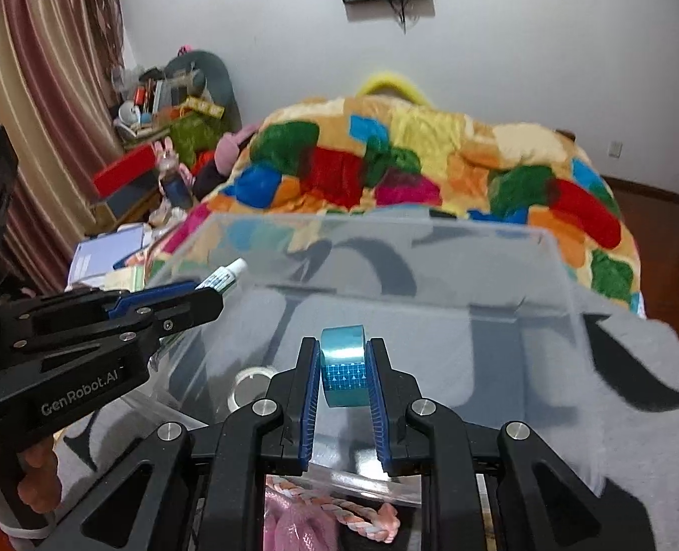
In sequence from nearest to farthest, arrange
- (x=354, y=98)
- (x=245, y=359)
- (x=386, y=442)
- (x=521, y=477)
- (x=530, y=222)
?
(x=521, y=477), (x=386, y=442), (x=245, y=359), (x=530, y=222), (x=354, y=98)

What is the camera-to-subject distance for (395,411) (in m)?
0.075

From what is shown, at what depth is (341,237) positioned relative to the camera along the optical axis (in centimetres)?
21.4

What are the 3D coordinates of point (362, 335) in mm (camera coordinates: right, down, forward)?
(10, 26, 130)

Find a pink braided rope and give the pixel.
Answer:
(358, 523)

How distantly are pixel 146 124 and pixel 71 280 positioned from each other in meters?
1.208

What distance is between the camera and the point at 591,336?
6.86 inches

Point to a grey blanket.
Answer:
(646, 366)

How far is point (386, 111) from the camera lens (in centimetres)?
68.1

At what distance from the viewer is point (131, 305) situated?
0.407 feet

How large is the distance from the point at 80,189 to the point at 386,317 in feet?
5.882

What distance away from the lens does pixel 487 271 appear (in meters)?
0.195

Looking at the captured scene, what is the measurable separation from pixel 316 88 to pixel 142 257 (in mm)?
1264

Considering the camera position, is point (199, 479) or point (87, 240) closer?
point (199, 479)

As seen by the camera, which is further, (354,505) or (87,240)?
(87,240)

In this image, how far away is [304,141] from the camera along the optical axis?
607mm

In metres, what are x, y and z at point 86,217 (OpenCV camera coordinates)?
(-1.369, -0.309, 1.240)

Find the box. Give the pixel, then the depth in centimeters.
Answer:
(445, 261), 20.0 centimeters

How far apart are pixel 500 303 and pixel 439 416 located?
0.170 metres

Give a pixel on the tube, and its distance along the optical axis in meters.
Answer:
[222, 278], 0.169 meters

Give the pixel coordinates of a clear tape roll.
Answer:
(250, 384)

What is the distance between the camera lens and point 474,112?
1.301 m
